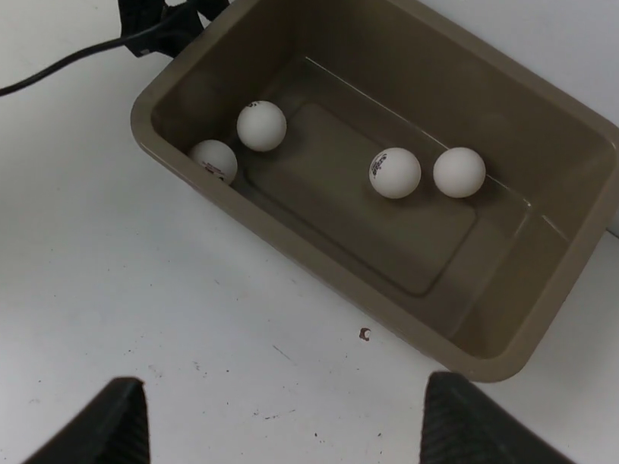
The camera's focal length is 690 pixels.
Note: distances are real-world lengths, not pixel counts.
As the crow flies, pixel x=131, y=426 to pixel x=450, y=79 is 49.0 cm.
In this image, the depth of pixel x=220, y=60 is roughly 52.5 cm.
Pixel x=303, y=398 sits 49.3 cm from the camera.
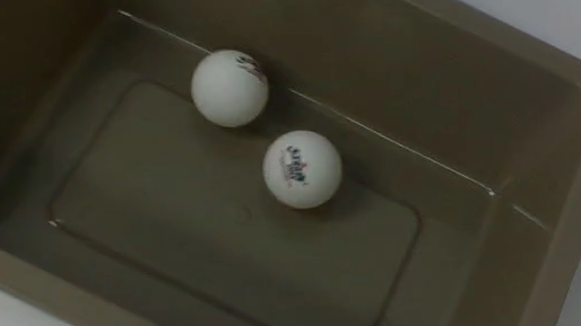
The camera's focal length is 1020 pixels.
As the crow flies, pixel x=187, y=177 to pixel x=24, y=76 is 9.7 cm.
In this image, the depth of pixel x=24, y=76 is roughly 53.4 cm.
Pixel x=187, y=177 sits 54.8 cm from the camera.
